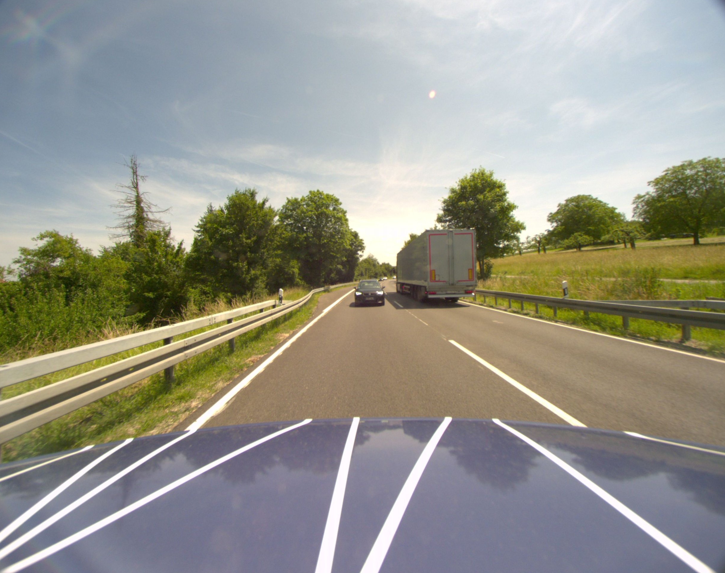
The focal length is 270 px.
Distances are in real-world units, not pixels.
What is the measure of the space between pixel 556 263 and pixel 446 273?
91.5ft

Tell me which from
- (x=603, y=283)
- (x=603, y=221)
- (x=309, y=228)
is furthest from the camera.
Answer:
(x=603, y=221)

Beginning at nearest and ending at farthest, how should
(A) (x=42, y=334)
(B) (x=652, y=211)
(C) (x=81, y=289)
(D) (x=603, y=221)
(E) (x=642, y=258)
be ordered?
(A) (x=42, y=334)
(C) (x=81, y=289)
(E) (x=642, y=258)
(B) (x=652, y=211)
(D) (x=603, y=221)

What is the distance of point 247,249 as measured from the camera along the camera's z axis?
16667mm

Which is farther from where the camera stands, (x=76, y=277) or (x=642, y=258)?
(x=642, y=258)

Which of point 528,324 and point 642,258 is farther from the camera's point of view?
point 642,258

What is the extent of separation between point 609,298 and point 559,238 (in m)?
61.1

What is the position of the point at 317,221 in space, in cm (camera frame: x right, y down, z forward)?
(-657, -941, 3919)

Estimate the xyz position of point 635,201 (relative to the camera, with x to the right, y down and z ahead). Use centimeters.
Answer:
(4396, -1370, 4447)

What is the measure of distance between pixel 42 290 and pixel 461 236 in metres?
17.6

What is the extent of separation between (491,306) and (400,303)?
212 inches

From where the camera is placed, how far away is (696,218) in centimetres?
3825

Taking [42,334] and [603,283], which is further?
[603,283]

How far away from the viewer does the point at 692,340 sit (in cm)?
636

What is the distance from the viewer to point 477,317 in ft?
36.6

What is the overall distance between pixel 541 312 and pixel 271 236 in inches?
620

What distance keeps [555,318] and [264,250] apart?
1730 centimetres

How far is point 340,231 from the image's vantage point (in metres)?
37.9

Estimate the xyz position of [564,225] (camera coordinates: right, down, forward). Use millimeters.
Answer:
(43890, -13373, 59944)

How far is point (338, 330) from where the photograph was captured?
354 inches

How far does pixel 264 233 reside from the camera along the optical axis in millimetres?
17327

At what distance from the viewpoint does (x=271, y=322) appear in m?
7.95

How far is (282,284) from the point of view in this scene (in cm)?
4044
